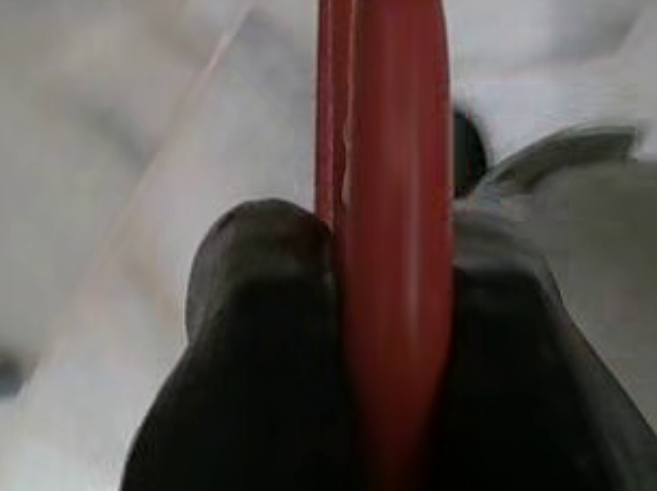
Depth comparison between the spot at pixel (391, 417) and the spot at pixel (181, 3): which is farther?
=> the spot at pixel (181, 3)
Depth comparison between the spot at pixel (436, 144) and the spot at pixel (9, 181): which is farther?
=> the spot at pixel (9, 181)
